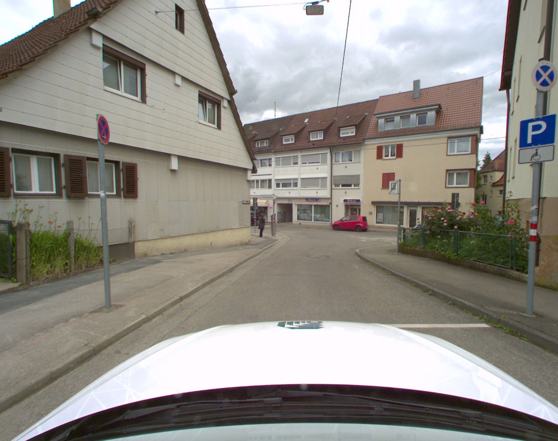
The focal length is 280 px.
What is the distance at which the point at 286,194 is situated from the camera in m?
35.0

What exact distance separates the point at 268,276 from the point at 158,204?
473 centimetres

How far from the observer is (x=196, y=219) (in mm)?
11030

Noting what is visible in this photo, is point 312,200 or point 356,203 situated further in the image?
point 312,200

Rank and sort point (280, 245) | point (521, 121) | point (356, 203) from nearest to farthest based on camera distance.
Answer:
point (521, 121)
point (280, 245)
point (356, 203)

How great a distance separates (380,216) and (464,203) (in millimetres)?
7614

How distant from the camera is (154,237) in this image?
369 inches

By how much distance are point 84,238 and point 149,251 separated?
7.07 feet

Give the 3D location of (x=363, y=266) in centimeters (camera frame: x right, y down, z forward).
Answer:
(280, 150, 897)

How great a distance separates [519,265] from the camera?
5.95 metres

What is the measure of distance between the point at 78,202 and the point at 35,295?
3.12 meters

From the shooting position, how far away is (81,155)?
758cm

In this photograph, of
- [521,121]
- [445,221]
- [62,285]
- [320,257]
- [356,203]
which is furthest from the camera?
[356,203]

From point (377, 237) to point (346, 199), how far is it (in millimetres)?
9478

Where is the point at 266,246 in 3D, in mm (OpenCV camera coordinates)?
(-636, 1308, 14585)

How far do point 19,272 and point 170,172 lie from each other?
527 centimetres

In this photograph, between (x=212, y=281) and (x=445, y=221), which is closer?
(x=212, y=281)

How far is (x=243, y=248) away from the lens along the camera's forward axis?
13.0 meters

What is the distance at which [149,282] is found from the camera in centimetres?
619

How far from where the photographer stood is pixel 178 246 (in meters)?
10.4

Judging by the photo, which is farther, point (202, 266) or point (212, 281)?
point (202, 266)

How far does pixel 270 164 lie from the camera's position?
1456 inches

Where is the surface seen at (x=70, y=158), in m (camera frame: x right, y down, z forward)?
(-5.18, -1.53, 7.24)
